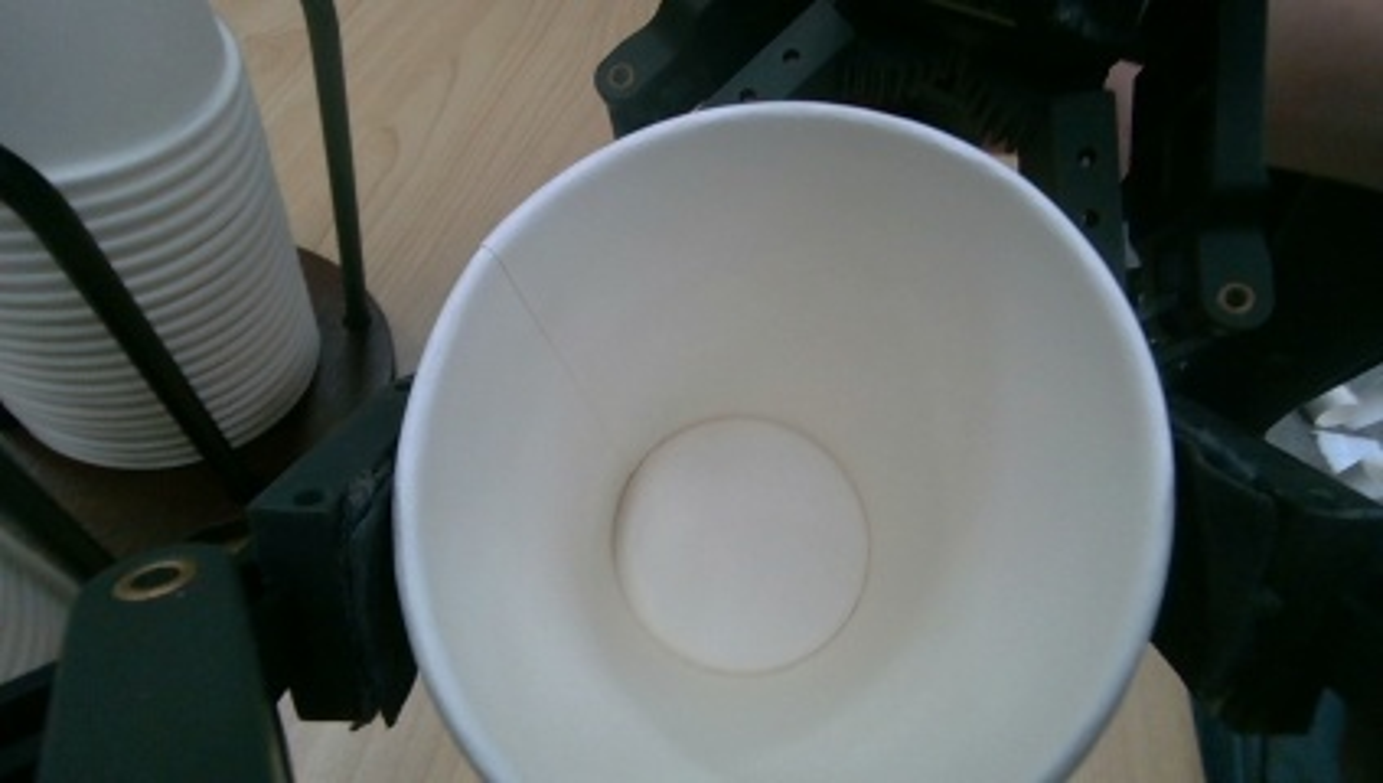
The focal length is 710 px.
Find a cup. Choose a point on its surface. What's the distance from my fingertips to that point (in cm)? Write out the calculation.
Where the fingertips would meet: at (754, 404), depth ≈ 11.2 cm
Cup: at (784, 455), depth ≈ 11.8 cm
Ahead = object depth - fingertip depth = 11.8 - 11.2 = 0.6 cm
Right of the fingertips ≈ 0.5 cm
Down from the fingertips ≈ 0.9 cm
Distance = √(ahead² + right² + down²) = √(0.6² + 0.5² + 0.9²) = 1.2 cm
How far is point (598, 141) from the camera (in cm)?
32.9
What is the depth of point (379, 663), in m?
0.07
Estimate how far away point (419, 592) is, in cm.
6.5
